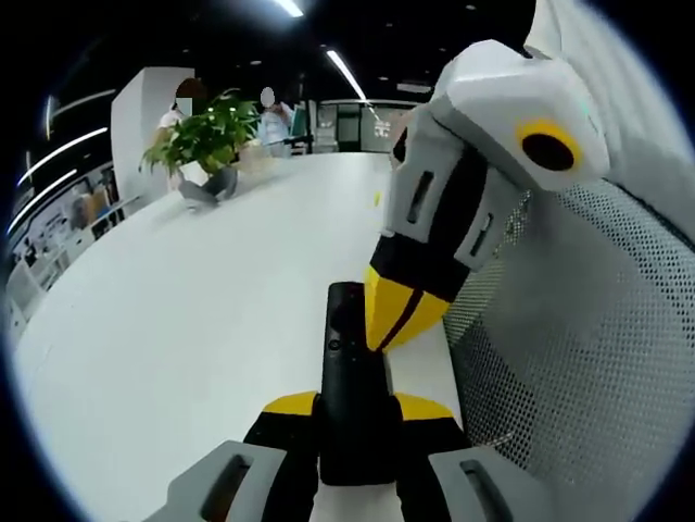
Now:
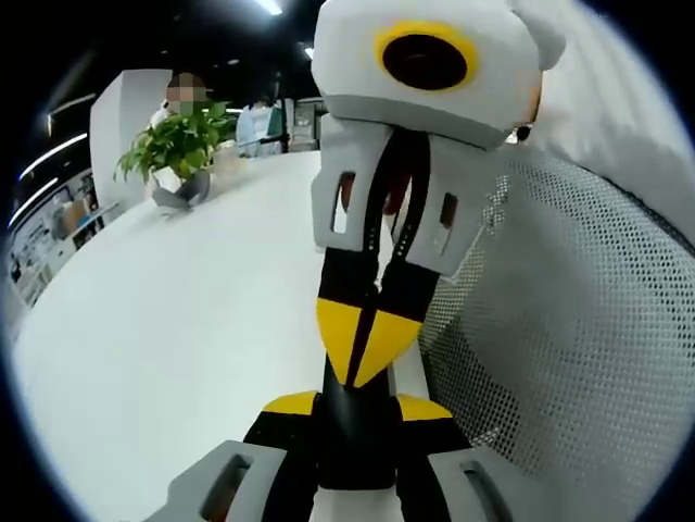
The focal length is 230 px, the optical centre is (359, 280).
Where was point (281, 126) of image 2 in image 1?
[305, 127]
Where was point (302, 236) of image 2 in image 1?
[332, 234]
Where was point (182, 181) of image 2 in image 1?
[209, 175]
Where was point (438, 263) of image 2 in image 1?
[471, 261]
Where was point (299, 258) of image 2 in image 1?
[330, 254]
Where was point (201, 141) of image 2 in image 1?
[228, 139]
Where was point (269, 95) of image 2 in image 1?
[292, 96]
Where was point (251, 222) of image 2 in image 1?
[280, 218]
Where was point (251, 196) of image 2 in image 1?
[278, 194]
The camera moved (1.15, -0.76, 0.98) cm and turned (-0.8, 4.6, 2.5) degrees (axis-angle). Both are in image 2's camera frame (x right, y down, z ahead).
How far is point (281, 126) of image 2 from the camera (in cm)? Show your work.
Same point in image 1: (305, 127)
Lens distortion: too large to triangulate
Depth ≈ 133.6 cm
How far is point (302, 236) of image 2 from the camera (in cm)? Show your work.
Same point in image 1: (332, 234)
Lens distortion: small
Corrected for the turn = (332, 234) rotated by (0.8, -4.6, -2.5) degrees = (311, 232)
Disparity in x = 311 - 302 = 9 px, too small to triangulate
Depth ≈ 29.8 cm
